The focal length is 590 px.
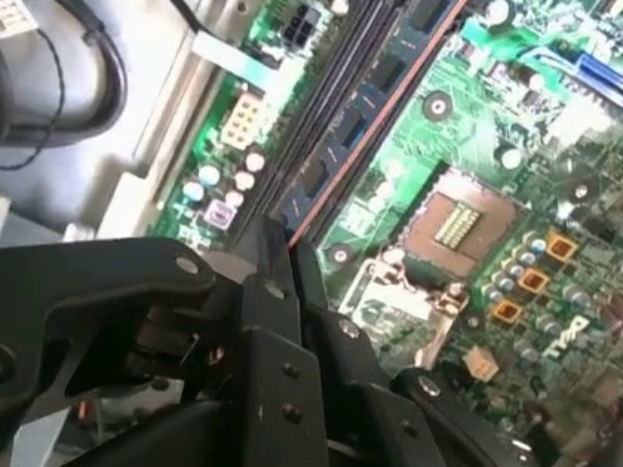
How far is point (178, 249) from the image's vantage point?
11.3 centimetres

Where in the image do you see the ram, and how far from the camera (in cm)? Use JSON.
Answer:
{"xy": [377, 108], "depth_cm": 15.3}

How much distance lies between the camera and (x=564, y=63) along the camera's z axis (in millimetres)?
225

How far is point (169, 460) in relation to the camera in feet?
0.235

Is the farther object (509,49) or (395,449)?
(509,49)

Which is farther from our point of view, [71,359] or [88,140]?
[88,140]

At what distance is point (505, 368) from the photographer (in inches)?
11.75

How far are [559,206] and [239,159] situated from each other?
0.140 meters

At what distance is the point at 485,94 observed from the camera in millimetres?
243

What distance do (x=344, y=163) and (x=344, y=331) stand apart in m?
0.048

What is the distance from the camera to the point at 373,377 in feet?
0.364

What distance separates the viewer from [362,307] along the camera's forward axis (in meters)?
0.280

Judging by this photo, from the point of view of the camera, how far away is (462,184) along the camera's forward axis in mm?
257

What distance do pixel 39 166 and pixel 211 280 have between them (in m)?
0.179

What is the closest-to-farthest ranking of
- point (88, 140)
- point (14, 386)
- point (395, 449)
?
point (14, 386), point (395, 449), point (88, 140)

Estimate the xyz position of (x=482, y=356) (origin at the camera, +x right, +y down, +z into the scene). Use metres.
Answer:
(0.081, 0.059, 0.285)

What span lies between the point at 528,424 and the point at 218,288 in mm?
259

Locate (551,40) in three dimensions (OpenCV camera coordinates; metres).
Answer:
(0.090, -0.073, 0.237)
